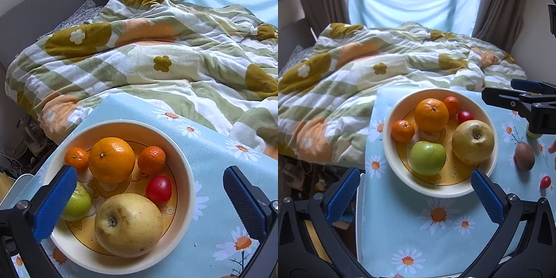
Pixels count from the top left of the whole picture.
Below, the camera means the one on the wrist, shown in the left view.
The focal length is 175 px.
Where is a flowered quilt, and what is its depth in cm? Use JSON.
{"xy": [176, 66], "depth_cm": 59.1}
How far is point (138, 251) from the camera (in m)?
0.127
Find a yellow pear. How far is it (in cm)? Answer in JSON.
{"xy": [128, 224], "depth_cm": 13.2}
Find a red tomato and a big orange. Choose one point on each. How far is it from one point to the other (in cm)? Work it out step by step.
Red tomato: at (159, 189), depth ≈ 18.4 cm
Big orange: at (111, 160), depth ≈ 19.0 cm
Difference in the image plane ≈ 6.3 cm
Depth difference = 19.0 - 18.4 = 0.6 cm
Straight-line distance = √(difference in the image plane² + depth difference²) = √(6.3² + 0.6²) = 6.3 cm
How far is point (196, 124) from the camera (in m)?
0.288
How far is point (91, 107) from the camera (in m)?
0.552
